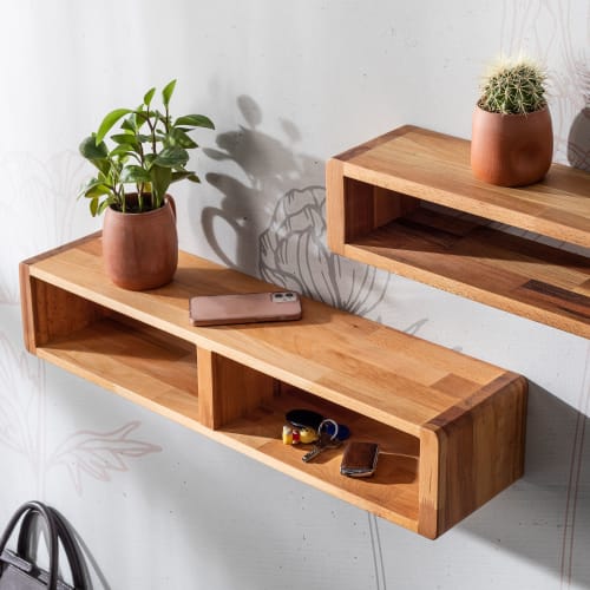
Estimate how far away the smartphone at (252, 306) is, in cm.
324.7
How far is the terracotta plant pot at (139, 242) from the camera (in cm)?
334.6
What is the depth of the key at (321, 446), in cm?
319.9
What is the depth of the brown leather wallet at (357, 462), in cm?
307.7
